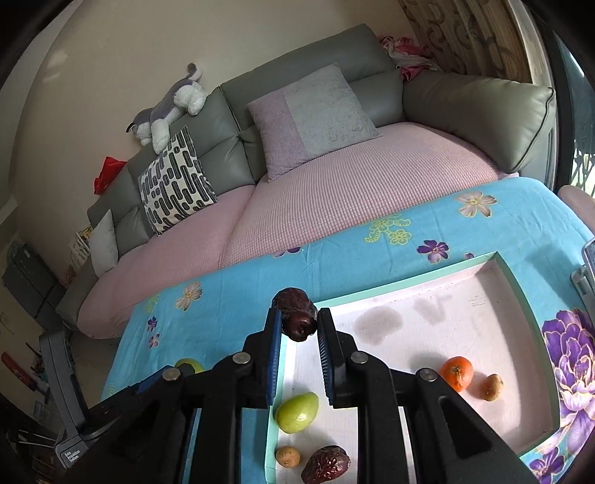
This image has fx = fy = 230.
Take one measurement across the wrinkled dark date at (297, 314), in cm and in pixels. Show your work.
Physical size ≈ 3.2 cm
Edges: (287, 288), (307, 339)
Apparent size = √((307 - 287)² + (339 - 288)²) = 55 px
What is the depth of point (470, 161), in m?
0.365
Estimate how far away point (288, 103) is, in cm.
67.0
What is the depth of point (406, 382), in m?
0.064
